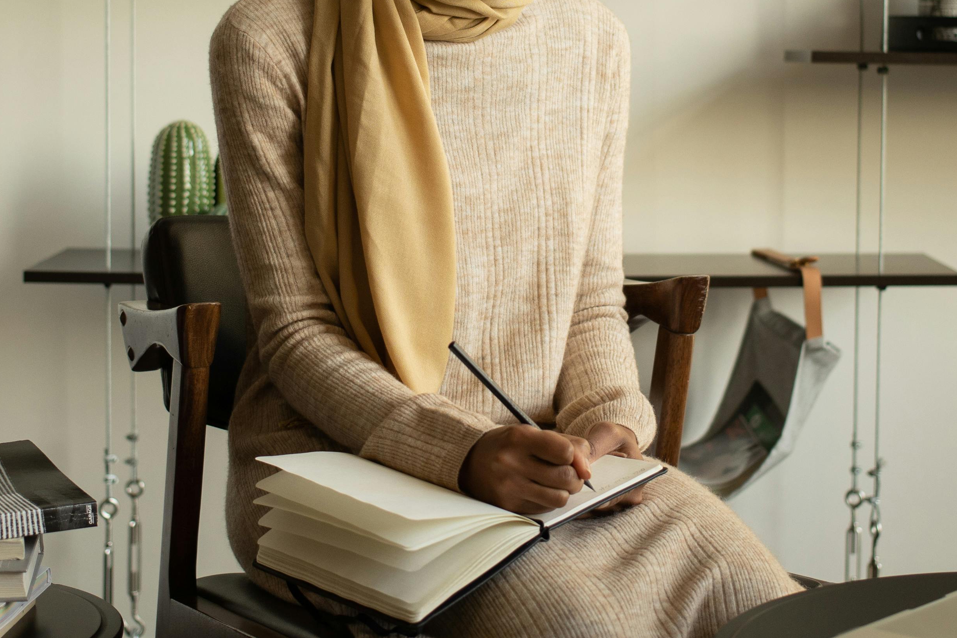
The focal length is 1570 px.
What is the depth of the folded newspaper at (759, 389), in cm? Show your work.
Endpoints: (810, 256), (722, 498)
Real size ~ 39.1 cm
Size in pixels = sqrt((810 - 722)**2 + (498 - 256)**2) = 258 px
Depth = focal length * real size / size in pixels = 1570 * 39.1 / 258 = 237.9 cm
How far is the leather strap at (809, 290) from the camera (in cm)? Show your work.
Endpoints: (762, 247), (820, 338)
Real size ~ 16.7 cm
Size in pixels = sqrt((820 - 762)**2 + (338 - 247)**2) = 108 px
Depth = focal length * real size / size in pixels = 1570 * 16.7 / 108 = 242.8 cm
